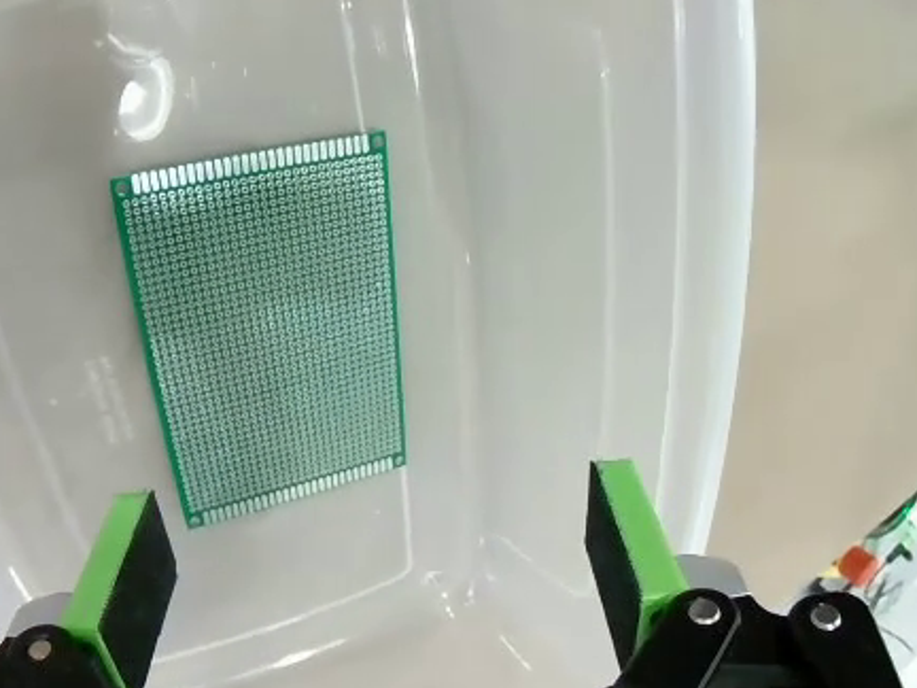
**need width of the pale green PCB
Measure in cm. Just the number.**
7.9

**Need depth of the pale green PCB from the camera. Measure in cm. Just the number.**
22.5

